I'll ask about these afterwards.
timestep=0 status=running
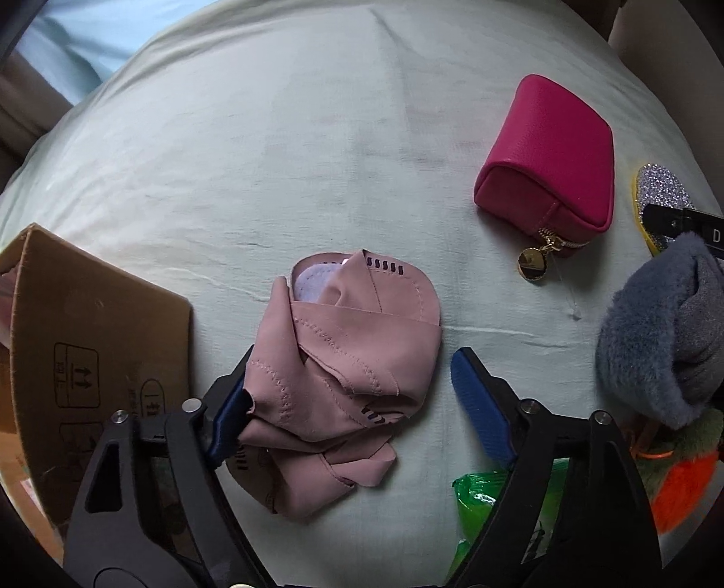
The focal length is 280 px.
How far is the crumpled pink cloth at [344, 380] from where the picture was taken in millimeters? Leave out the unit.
84

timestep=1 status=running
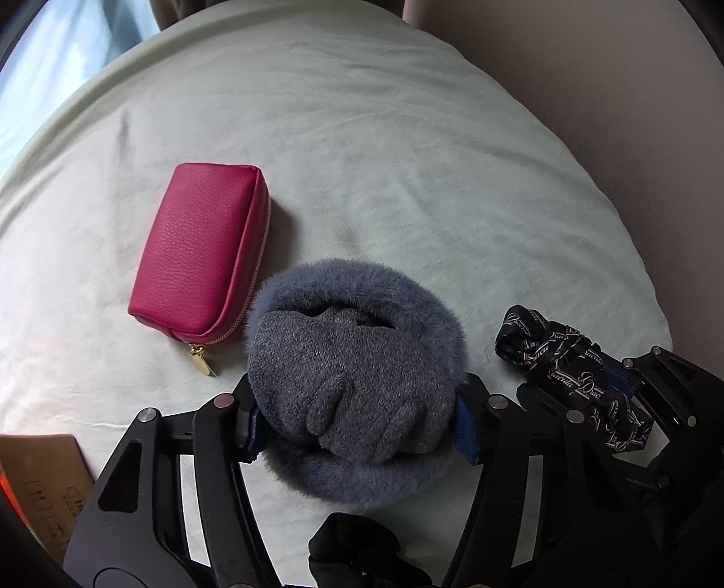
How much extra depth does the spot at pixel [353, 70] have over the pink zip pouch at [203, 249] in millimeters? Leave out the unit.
105

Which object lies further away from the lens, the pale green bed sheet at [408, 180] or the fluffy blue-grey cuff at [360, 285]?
pale green bed sheet

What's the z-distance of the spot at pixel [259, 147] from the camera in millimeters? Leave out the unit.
167

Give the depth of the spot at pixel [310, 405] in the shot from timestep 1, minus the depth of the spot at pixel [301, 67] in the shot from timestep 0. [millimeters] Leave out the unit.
-89

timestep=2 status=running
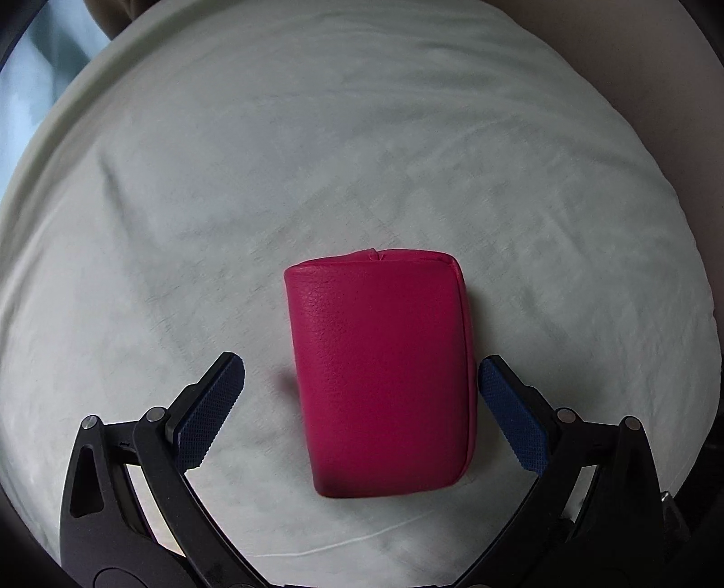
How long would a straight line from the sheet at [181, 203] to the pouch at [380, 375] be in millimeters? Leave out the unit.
141

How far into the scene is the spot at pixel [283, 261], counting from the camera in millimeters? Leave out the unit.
127

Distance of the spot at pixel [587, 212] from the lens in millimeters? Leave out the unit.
133

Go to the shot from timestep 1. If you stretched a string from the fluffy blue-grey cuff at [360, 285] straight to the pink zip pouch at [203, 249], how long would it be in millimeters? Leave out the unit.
69

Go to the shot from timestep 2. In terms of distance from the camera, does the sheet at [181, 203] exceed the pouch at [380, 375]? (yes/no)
Yes.

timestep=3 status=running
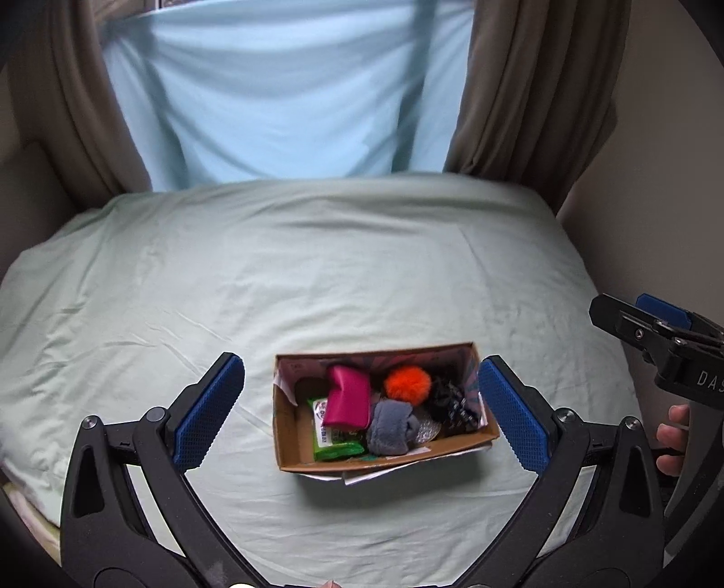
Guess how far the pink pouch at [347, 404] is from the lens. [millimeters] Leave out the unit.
353

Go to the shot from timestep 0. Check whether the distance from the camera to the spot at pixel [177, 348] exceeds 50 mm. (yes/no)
Yes.

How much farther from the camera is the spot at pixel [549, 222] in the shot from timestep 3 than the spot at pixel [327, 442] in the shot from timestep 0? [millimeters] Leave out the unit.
671

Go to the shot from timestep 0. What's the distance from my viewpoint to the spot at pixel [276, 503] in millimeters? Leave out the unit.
82

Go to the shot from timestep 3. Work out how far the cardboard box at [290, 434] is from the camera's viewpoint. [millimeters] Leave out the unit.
348

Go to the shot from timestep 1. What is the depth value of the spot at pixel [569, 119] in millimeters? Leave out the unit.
265

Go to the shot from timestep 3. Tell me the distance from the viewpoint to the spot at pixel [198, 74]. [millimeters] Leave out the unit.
562

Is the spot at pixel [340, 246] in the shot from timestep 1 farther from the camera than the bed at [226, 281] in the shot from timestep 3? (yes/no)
No.

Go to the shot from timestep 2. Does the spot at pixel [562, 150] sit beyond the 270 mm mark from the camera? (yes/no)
No.

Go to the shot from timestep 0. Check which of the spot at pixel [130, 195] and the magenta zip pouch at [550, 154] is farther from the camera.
spot at pixel [130, 195]

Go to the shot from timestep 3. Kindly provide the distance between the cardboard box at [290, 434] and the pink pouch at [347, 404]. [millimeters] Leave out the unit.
99

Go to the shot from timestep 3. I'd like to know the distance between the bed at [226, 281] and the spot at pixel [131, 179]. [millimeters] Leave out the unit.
652

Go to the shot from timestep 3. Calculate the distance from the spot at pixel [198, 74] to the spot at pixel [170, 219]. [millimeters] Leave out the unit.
462

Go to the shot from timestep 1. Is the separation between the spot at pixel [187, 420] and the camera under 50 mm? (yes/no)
No.

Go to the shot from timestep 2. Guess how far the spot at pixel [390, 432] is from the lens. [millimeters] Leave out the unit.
87

